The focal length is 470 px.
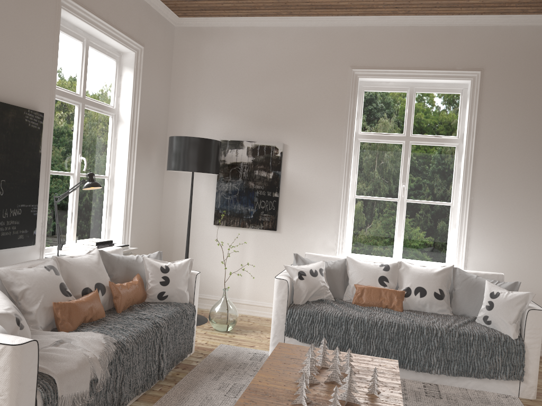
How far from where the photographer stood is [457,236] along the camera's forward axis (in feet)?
14.8

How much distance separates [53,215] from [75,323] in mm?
1383

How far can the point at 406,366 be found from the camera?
11.2 ft

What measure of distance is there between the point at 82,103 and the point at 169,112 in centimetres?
129

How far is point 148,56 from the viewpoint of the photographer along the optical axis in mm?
4598

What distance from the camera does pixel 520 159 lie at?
4.34 meters

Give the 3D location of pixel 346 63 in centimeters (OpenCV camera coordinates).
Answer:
(76, -140, 470)

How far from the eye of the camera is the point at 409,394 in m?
3.20

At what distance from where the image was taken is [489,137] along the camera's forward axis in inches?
173

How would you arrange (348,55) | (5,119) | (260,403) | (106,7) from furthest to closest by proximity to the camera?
(348,55) → (106,7) → (5,119) → (260,403)

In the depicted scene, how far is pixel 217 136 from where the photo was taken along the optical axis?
16.4 feet

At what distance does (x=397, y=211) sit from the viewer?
4.77 metres

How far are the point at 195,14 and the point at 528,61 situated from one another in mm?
3275

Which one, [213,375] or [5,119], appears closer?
[5,119]

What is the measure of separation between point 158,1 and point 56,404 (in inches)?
150

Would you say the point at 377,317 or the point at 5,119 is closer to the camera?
the point at 5,119

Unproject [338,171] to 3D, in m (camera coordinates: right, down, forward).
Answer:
(0.68, -0.32, 4.72)

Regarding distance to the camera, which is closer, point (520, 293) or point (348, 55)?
point (520, 293)

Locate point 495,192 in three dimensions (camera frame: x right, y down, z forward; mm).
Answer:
(2097, -97, 4391)

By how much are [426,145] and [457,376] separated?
228cm

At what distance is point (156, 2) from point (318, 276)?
3.06m

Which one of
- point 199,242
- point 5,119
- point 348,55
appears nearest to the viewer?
point 5,119

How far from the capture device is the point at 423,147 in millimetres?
4732
